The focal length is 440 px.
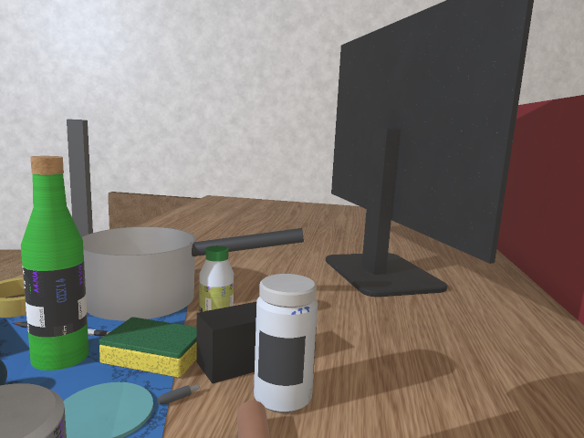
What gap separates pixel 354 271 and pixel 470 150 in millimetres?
332

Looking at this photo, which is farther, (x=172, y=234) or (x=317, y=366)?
(x=172, y=234)

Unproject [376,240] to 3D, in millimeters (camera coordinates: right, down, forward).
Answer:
(157, 40, 812)

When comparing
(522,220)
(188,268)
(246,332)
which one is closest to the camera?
(246,332)

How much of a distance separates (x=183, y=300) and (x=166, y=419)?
25.4cm

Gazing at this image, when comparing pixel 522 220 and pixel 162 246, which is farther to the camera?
pixel 522 220

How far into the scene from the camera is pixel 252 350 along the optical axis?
490 mm

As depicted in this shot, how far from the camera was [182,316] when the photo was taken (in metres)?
0.629

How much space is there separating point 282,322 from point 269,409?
93mm

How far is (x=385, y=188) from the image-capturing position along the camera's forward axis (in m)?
0.791

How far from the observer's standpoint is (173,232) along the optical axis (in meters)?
0.741

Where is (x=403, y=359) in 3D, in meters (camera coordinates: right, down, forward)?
(0.138, 0.174, 0.540)

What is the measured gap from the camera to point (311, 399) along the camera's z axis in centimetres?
45.4

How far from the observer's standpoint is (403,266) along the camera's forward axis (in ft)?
2.885

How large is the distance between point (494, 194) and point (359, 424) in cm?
32.8

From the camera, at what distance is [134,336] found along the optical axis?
0.503 m

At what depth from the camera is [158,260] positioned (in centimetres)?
60.3
